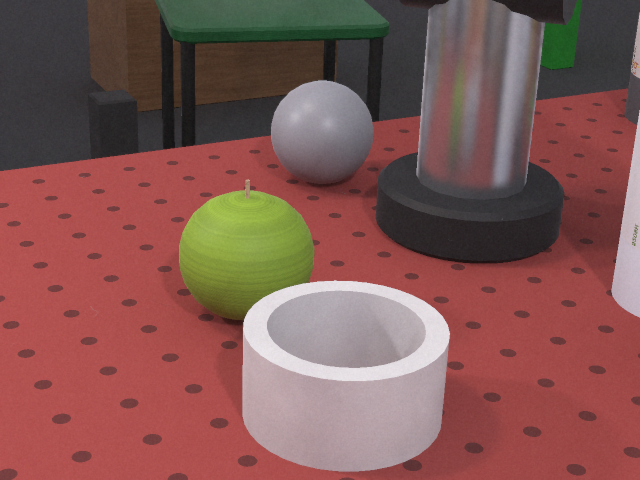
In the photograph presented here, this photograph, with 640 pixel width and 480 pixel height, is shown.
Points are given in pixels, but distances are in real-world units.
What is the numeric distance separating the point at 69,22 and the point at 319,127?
3.43 m

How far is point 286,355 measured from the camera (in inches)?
20.69

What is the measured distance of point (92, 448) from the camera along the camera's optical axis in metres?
0.54

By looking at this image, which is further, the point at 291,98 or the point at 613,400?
the point at 291,98

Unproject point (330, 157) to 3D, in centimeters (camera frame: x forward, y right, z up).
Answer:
(80.8, 0.7, 5.8)

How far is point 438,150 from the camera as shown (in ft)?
2.42

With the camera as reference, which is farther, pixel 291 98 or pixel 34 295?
pixel 291 98

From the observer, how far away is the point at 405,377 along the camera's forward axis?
515 millimetres

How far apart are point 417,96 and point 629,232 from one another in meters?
2.77

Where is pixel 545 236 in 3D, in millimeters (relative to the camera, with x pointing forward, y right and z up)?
(743, 145, 2)

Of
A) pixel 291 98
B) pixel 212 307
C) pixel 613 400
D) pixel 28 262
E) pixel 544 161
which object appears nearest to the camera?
pixel 613 400

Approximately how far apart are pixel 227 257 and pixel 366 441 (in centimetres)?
14.1

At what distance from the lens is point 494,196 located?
74.1 cm

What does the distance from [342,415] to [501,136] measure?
0.27 meters

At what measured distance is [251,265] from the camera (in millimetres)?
614

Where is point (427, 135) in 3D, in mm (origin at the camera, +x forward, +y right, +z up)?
(744, 69, 67)

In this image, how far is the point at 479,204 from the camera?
732 millimetres

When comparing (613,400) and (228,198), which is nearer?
(613,400)

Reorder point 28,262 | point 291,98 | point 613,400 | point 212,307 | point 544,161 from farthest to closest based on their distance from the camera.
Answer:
1. point 544,161
2. point 291,98
3. point 28,262
4. point 212,307
5. point 613,400

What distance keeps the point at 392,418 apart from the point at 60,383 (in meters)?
0.18

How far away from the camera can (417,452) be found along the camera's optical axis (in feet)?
1.77

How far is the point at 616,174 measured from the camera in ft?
2.92

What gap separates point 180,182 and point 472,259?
234 millimetres
